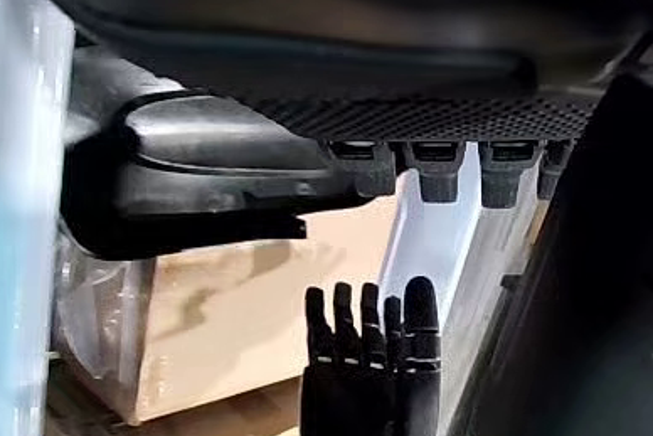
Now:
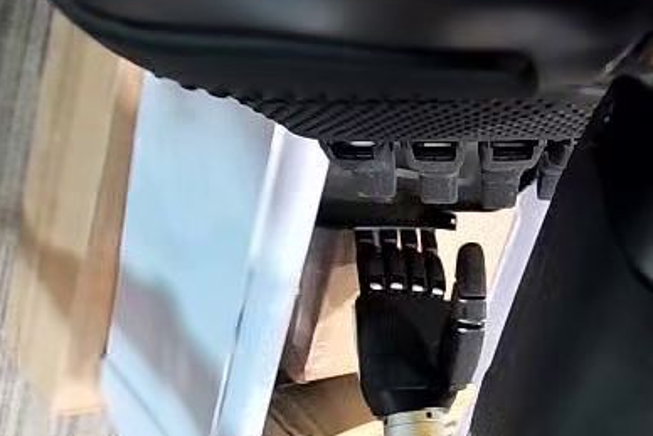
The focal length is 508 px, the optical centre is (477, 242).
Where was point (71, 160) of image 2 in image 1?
out of view
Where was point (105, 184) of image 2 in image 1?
out of view
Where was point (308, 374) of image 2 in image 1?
[142, 412]
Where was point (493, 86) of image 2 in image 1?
on the gripper
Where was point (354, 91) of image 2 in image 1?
on the gripper
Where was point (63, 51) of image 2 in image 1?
out of view
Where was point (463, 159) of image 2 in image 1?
on the gripper
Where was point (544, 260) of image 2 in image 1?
on the gripper
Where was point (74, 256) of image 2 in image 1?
out of view
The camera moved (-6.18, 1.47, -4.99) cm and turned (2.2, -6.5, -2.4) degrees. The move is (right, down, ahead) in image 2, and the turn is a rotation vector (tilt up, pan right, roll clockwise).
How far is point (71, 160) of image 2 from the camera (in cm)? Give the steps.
Same point in image 1: out of view, so can't triangulate
Depth ~ 56.3 cm
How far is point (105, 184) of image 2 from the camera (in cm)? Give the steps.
Same point in image 1: out of view, so can't triangulate
Depth ~ 51.6 cm
